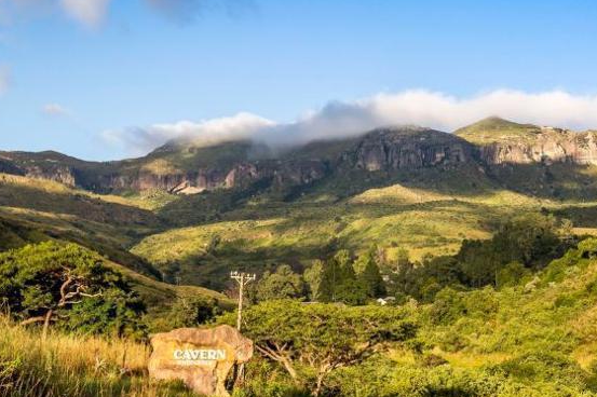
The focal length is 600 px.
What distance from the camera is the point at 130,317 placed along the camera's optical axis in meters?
54.8

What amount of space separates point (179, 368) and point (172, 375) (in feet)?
0.75

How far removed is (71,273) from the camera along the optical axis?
148 feet

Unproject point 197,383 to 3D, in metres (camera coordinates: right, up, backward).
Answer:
(-1.96, -3.58, -11.41)

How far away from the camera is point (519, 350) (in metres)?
54.5

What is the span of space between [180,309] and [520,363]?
44.6m

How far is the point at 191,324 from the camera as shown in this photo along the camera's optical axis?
70431mm

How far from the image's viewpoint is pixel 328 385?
1358 inches

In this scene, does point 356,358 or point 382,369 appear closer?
point 356,358

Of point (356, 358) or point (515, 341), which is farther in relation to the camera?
point (515, 341)

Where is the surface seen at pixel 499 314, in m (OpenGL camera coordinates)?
(24.64, -14.27, -73.21)

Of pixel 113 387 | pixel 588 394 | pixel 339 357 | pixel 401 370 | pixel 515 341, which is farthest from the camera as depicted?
pixel 515 341

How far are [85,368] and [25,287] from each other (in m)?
39.9

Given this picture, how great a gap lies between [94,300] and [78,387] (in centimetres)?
5084

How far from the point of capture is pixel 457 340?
68.6 m

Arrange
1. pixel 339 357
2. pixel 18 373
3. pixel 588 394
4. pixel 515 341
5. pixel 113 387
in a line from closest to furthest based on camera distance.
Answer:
1. pixel 18 373
2. pixel 113 387
3. pixel 588 394
4. pixel 339 357
5. pixel 515 341

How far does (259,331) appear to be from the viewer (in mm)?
38265

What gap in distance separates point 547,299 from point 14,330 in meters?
69.5

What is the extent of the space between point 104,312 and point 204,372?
4634 centimetres

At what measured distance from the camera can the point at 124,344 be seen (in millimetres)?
12600

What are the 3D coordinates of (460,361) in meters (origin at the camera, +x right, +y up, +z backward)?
(16.40, -16.59, -60.26)

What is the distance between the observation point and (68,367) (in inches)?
337

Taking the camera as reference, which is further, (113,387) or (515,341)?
(515,341)
